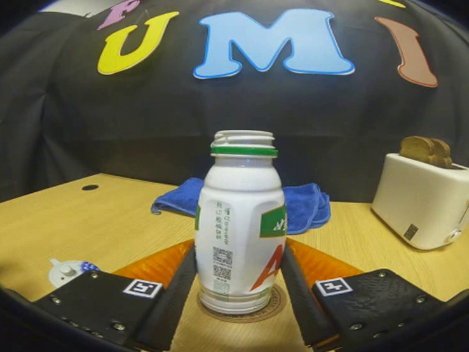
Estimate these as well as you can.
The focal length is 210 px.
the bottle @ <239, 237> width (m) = 0.052
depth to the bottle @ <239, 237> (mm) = 107
